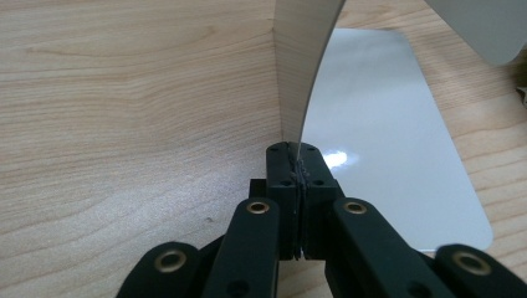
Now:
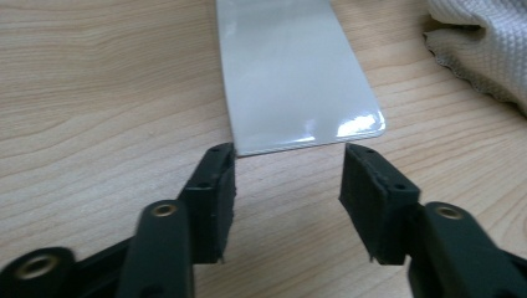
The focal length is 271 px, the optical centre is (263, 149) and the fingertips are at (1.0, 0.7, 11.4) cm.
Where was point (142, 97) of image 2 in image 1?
[195, 168]
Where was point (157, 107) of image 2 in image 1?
[213, 182]
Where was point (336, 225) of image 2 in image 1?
out of view
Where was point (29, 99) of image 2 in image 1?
[63, 169]
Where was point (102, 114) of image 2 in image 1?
[150, 190]
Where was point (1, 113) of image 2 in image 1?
[30, 188]
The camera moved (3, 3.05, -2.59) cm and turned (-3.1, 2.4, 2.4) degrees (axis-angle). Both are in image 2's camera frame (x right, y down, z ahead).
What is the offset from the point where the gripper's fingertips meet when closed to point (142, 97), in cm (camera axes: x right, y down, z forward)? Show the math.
Match in image 1: (195, 168)
Lens distortion: small
Without the rotation = (195, 168) rotated by (3.1, -2.4, -2.4) degrees = (184, 157)
Parallax in y = 157 - 97 = 60 px
Pixels from centre = 157 - 149 = 8 px
Depth = (focal length * move down - pixels from centre * move ahead) / parallax = (271 * 3.05 - 8 * (-2.59)) / 60 = (826.55 - (-20.72)) / 60 = 847.27 / 60 = 14.1 cm
Right of the camera = (x - centre x) * depth / focal length = (142 - 263) * 14.1 / 271 = -6.3 cm
Down from the camera = (y - centre y) * depth / focal length = (97 - 149) * 14.1 / 271 = -2.7 cm
Offset = (right, down, depth) - fingertips = (-6.3, -2.7, 14.1) - (1.0, 0.7, 11.4) = (-7.3, -3.4, 2.7) cm
Is that point where the fingertips would close? no
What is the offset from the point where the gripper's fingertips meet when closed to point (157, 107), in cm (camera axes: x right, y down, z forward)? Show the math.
Match in image 1: (213, 182)
Lens distortion: small
Without the rotation = (213, 182) rotated by (3.1, -2.4, -2.4) degrees = (203, 170)
Parallax in y = 170 - 107 = 63 px
Pixels from centre = 170 - 149 = 21 px
Depth = (focal length * move down - pixels from centre * move ahead) / parallax = (271 * 3.05 - 21 * (-2.59)) / 63 = (826.55 - (-54.39)) / 63 = 880.94 / 63 = 14.0 cm
Right of the camera = (x - centre x) * depth / focal length = (157 - 263) * 14.0 / 271 = -5.5 cm
Down from the camera = (y - centre y) * depth / focal length = (107 - 149) * 14.0 / 271 = -2.2 cm
Offset = (right, down, depth) - fingertips = (-5.5, -2.2, 14.0) - (1.0, 0.7, 11.4) = (-6.5, -2.9, 2.6) cm
Is that point where the fingertips would close? no
